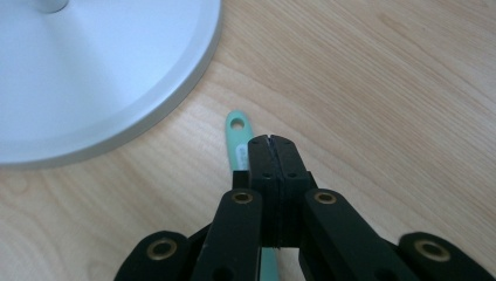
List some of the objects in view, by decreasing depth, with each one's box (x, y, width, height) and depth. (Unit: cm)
- white round lamp base: [0, 0, 221, 166]; 14.1 cm
- teal plastic utensil: [225, 110, 53, 171]; 13.7 cm

